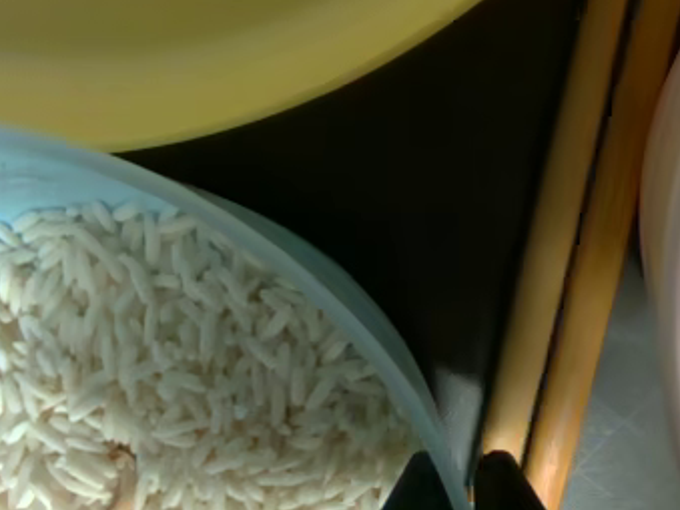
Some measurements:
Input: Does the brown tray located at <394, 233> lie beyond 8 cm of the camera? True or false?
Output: True.
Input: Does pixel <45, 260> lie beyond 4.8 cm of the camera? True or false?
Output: True.
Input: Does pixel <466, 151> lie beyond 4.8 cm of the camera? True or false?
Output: True.
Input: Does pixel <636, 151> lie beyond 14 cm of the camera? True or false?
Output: False.
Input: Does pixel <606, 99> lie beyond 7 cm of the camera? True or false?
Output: True.
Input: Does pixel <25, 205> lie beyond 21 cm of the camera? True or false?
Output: False.
